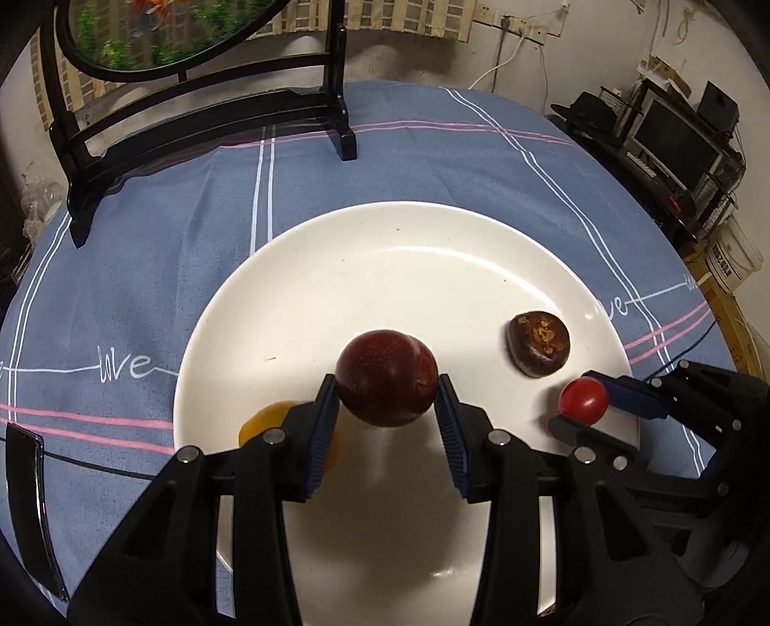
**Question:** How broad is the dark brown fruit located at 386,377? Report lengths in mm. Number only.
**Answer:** 38

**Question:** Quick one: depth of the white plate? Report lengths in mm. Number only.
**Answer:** 107

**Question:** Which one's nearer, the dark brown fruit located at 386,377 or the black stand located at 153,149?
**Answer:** dark brown fruit

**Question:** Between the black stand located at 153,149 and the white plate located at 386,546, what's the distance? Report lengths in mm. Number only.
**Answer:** 417

